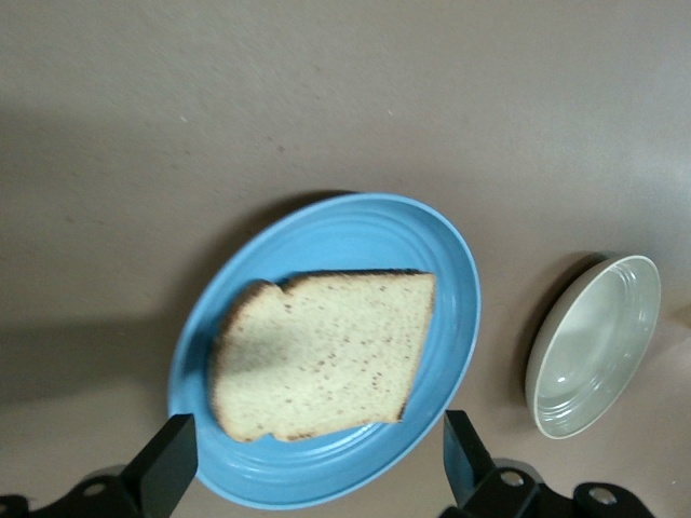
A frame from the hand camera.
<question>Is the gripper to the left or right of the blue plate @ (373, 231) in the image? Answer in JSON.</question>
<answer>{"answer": "left"}</answer>
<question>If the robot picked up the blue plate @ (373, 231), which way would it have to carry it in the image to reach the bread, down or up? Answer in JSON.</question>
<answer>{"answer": "down"}</answer>
